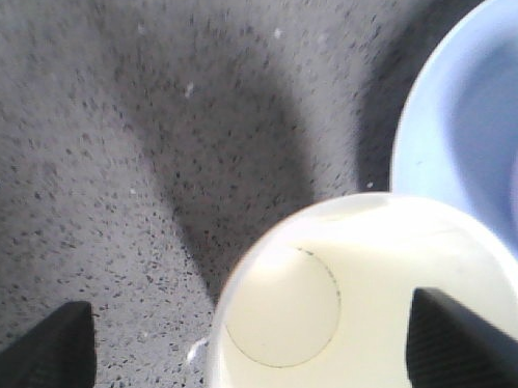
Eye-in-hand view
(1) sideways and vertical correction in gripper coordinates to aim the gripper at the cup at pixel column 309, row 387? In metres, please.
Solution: right 0.026m / down 0.084m
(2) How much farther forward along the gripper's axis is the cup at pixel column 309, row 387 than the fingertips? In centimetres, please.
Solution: approx. 7.3cm
